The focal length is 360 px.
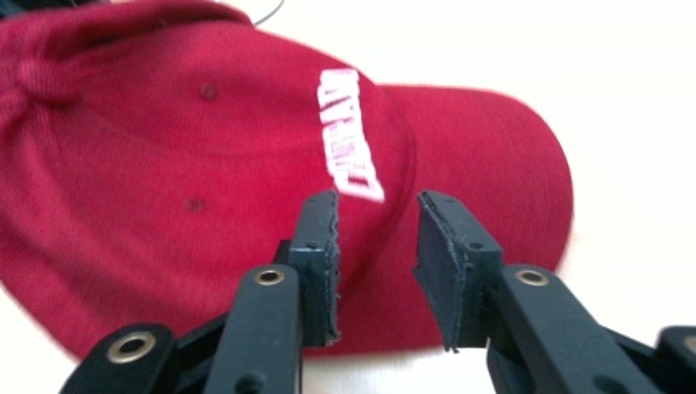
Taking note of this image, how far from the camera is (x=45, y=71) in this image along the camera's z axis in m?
0.181

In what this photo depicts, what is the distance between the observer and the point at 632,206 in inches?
6.97

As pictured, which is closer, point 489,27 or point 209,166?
point 209,166

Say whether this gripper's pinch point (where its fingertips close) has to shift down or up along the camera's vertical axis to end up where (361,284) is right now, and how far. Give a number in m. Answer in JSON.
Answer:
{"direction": "down", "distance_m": 0.033}

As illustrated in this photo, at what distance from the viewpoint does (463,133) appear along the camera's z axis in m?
0.203

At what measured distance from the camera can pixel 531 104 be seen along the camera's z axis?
0.226 m

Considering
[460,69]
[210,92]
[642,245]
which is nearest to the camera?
[642,245]

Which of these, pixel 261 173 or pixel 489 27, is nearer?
pixel 261 173

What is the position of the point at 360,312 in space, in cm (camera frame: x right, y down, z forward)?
(0.5, 4.9, 15.2)

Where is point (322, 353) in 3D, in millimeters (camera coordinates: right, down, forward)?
(-10, 63, 142)

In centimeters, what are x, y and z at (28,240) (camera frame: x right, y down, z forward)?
(-15.0, 2.1, 16.7)

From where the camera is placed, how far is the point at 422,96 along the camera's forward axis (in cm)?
22.6

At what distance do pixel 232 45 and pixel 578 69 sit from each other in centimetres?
22.8

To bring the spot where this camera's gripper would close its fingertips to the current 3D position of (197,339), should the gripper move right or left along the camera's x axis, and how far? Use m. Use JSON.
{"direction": "left", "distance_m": 0.036}

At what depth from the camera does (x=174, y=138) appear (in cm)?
19.9

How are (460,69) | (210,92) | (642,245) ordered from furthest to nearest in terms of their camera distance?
(460,69)
(210,92)
(642,245)

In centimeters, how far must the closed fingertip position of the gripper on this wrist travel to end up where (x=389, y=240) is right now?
6.2

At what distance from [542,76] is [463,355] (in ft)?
0.638

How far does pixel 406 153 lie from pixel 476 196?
0.140 ft

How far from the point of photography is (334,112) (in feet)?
0.668

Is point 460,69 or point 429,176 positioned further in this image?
point 460,69

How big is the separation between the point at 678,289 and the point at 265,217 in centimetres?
18.6

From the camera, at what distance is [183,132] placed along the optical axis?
0.654 feet

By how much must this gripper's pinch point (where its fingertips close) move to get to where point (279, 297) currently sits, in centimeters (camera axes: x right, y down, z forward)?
(-2.1, 1.2, -4.8)

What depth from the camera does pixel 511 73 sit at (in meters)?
0.245

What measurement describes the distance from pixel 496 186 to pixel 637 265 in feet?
0.227

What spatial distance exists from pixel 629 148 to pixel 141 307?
26.1 cm
